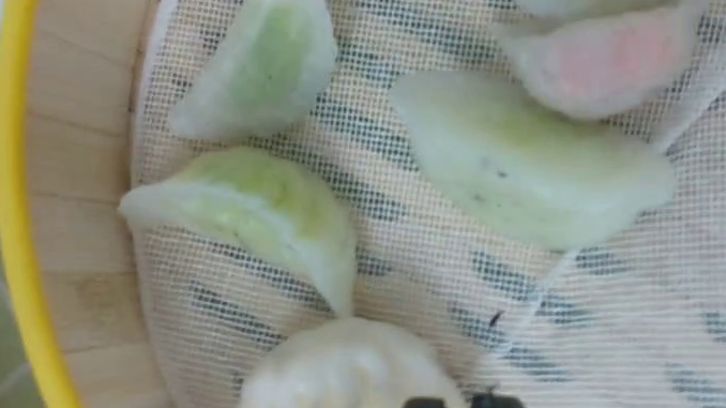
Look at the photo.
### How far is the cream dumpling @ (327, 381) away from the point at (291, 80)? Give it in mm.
About 66mm, straight-line.

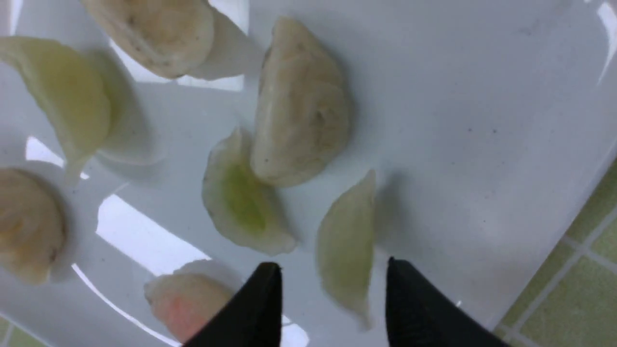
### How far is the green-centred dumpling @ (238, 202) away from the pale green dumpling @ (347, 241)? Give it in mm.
About 42mm, straight-line.

